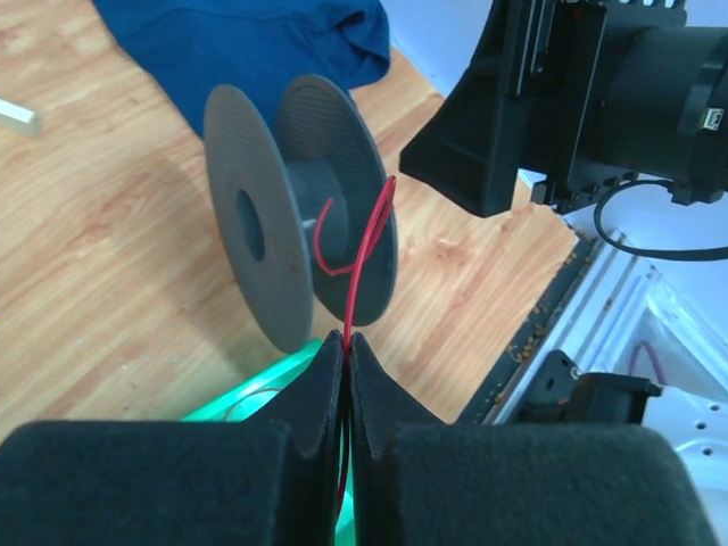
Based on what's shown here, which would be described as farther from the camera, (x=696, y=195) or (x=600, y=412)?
(x=600, y=412)

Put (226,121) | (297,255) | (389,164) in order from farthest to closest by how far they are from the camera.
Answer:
(389,164) → (226,121) → (297,255)

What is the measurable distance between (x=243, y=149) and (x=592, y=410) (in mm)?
342

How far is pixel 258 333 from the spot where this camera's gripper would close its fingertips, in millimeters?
311

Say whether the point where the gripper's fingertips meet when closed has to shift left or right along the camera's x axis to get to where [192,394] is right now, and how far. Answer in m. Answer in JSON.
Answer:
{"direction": "left", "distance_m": 0.139}

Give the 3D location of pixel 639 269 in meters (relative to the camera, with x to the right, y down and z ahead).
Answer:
(0.368, -0.005, 0.662)

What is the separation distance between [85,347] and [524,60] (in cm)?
37.6

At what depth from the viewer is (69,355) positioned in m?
0.381

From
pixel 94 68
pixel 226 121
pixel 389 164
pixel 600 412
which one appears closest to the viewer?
pixel 226 121

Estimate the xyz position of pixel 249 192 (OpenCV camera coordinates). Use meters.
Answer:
(-0.079, -0.055, 0.337)

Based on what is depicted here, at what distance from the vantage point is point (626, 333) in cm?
61.7

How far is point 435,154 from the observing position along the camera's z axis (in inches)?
9.93

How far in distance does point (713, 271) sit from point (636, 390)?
1.106ft

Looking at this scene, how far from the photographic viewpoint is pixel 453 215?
0.568 metres

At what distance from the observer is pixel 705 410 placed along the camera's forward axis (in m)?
0.358

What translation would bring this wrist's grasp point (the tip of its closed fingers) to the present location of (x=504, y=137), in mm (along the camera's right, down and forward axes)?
(63, -76, 56)

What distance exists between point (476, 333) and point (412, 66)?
0.337 meters

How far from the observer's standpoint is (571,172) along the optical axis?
0.203 m

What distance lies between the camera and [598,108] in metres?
0.196

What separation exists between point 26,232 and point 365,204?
11.26 inches

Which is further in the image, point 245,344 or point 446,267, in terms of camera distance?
point 446,267

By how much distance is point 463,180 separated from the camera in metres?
0.240

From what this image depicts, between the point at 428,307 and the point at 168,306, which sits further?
the point at 428,307

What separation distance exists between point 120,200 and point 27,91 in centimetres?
12.9

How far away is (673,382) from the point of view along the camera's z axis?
24.58 inches

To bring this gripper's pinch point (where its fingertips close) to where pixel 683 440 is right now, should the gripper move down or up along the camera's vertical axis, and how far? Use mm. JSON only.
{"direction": "down", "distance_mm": 99}

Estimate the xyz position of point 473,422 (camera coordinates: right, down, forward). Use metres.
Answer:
(0.114, 0.156, 0.512)
